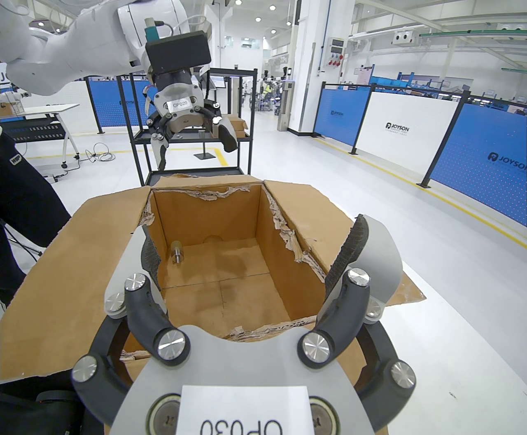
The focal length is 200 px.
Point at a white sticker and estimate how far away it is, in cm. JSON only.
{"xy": [180, 104], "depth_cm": 29.5}
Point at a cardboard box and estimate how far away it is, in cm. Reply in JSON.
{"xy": [262, 245], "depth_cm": 45.7}
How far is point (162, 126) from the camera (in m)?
0.29
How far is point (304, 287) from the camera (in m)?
0.28
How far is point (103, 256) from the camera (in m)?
0.24
